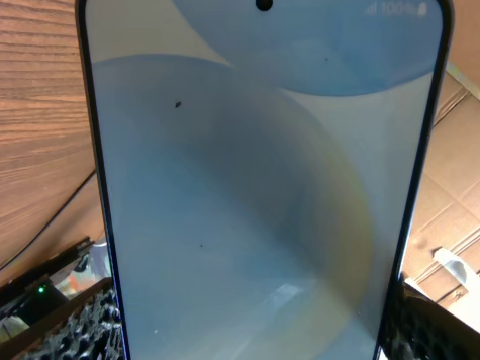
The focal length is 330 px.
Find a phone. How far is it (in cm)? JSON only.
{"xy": [262, 95], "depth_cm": 7.0}
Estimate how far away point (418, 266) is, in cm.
94.9
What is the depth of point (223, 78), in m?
0.07
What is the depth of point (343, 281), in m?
0.09
